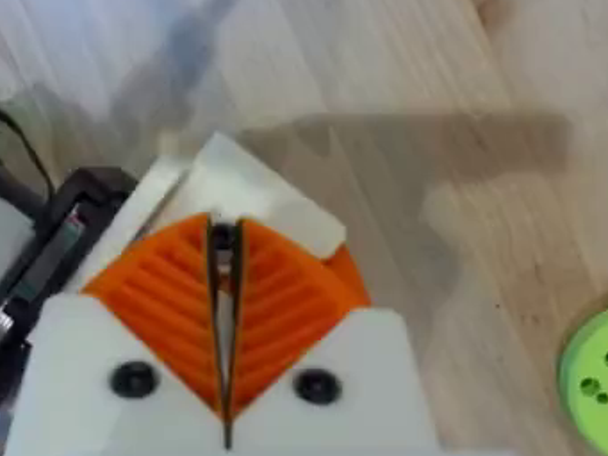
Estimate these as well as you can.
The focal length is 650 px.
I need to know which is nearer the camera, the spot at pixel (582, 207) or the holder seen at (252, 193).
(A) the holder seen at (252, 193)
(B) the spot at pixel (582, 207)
A
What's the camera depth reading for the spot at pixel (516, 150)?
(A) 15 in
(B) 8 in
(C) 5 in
A
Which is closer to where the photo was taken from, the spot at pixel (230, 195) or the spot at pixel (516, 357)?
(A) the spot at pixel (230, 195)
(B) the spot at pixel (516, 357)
A
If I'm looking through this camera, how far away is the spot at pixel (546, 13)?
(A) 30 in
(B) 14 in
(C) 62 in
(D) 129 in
B
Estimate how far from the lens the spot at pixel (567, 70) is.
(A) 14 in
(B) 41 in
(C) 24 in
A
